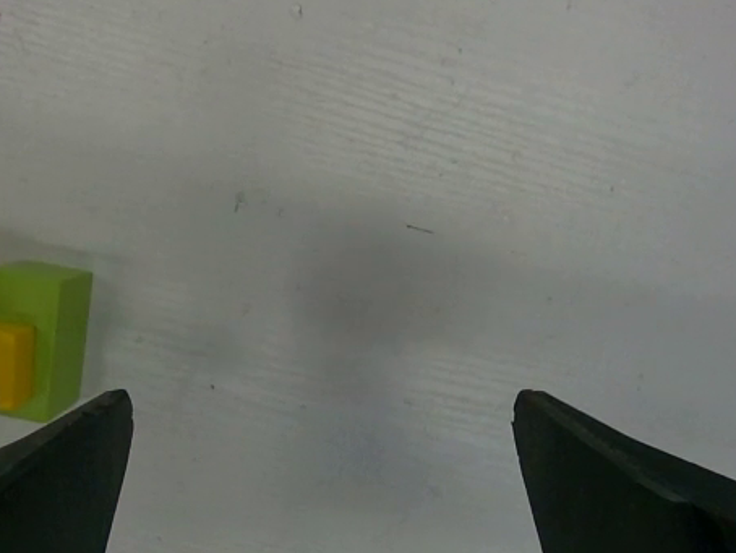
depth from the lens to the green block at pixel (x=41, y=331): 20 cm
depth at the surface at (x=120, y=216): 22 cm
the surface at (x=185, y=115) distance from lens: 21 cm
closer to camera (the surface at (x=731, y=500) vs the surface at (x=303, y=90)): the surface at (x=731, y=500)
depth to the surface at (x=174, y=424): 23 cm
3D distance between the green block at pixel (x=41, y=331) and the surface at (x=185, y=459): 7 cm
